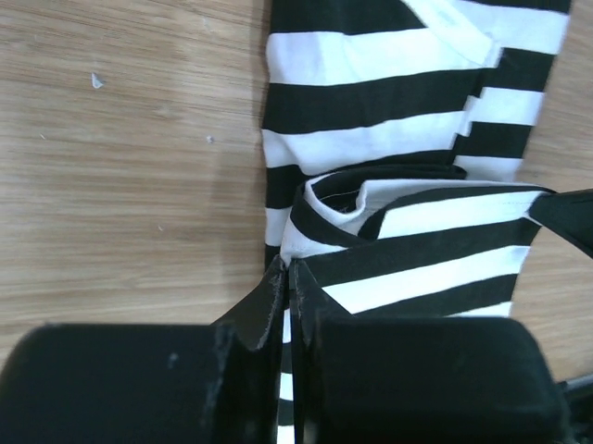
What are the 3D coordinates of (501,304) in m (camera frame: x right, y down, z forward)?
(0.130, 0.052, 0.230)

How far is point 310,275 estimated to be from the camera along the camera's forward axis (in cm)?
12.5

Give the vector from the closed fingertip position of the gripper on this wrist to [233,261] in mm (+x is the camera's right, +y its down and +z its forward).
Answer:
(-27, 0, 24)

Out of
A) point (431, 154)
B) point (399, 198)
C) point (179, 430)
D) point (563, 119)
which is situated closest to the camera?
point (179, 430)

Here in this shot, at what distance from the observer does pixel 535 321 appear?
0.293 m

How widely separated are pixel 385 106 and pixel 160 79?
9.5 cm

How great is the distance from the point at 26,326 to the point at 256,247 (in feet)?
0.328

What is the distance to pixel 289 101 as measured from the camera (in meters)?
0.146

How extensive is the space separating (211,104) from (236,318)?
98 mm

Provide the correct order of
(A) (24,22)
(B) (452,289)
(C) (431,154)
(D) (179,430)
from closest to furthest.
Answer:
(D) (179,430), (A) (24,22), (C) (431,154), (B) (452,289)

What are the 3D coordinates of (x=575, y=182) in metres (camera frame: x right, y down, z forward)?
(0.202, -0.030, 0.261)

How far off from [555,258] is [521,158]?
11.4 cm

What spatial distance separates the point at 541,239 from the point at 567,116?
0.087 m

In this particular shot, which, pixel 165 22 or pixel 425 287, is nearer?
pixel 165 22

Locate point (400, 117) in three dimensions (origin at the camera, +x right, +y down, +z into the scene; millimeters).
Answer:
(48, -49, 167)

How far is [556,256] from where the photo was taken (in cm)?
27.9

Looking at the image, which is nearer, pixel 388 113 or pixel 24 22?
pixel 24 22

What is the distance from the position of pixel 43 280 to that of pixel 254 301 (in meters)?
0.100

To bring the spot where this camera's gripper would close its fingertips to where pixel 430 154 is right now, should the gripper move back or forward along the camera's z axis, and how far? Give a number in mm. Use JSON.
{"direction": "forward", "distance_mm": 34}

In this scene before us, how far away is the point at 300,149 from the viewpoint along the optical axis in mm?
153

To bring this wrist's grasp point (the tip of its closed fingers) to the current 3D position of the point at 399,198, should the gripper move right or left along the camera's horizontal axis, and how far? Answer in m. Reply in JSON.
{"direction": "right", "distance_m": 0.048}

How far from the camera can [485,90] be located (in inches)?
7.18

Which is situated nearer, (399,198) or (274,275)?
(274,275)

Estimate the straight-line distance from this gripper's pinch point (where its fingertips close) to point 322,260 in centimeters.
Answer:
1.7

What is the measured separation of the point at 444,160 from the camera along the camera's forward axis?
0.618 ft

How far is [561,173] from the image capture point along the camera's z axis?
25.1cm

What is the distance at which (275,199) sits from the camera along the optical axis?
0.540 feet
